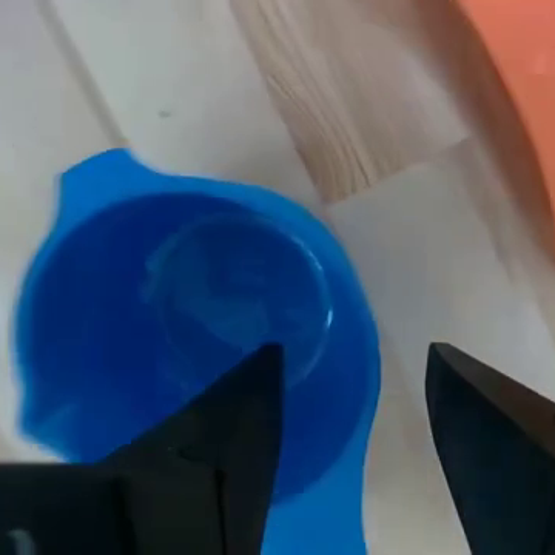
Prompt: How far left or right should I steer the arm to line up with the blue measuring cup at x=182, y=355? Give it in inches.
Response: 1.9 inches to the left

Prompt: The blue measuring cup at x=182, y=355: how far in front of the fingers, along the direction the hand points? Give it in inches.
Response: around 1.5 inches

